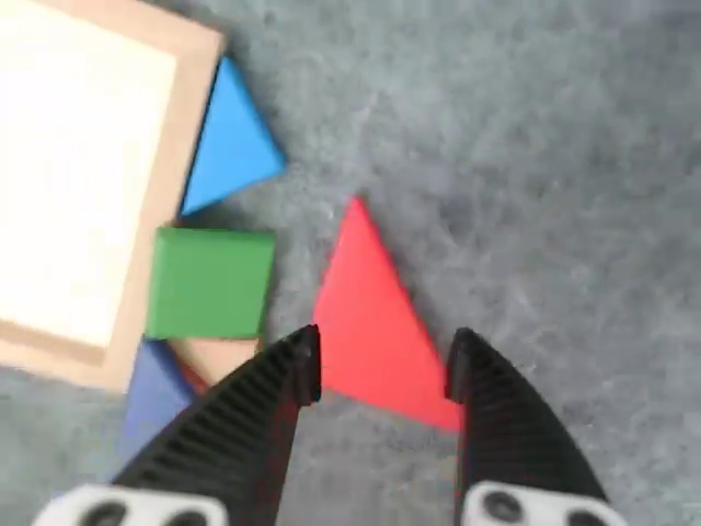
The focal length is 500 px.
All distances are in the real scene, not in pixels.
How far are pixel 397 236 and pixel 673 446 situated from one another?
0.15 meters

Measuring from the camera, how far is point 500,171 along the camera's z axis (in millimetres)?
160

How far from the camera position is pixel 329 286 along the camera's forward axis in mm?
170

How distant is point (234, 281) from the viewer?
6.28 inches

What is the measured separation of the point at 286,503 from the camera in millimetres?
204

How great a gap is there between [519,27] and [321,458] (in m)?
0.17

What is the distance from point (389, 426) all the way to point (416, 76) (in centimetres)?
12.7

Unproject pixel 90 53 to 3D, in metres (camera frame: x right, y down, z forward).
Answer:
(-0.072, -0.058, 0.141)

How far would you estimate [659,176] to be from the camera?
162 millimetres

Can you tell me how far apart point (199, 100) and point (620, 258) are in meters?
0.15

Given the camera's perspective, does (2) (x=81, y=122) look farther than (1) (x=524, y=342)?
No

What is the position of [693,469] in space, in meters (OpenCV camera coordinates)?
(0.145, 0.088, 0.206)

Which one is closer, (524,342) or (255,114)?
(255,114)

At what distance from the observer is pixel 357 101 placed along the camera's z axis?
15.1 centimetres

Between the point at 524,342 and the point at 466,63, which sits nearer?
the point at 466,63

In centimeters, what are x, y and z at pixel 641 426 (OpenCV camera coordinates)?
(11.7, 6.7, 19.7)

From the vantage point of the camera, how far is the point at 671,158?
0.527 feet

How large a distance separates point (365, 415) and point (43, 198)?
0.437 ft

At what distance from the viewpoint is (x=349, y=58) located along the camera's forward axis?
0.15m

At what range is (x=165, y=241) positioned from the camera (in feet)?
0.49
